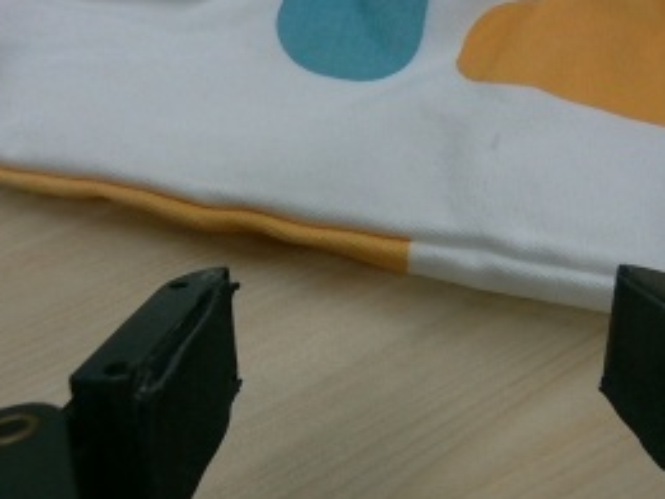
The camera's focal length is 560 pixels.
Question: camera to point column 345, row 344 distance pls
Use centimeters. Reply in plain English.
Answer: Roughly 17.0 cm from the viewpoint.

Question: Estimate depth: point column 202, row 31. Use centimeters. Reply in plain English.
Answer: I'd say 21.6 cm.

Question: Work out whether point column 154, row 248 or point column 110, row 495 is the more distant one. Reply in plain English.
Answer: Point column 154, row 248 is farther.

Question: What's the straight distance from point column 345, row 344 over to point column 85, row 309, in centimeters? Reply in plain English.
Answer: Roughly 8.0 cm.

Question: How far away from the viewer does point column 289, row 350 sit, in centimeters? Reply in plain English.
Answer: The camera is 16.9 cm from point column 289, row 350.

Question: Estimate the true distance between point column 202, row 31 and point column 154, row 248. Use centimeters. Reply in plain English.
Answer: Looks like 8.8 cm.

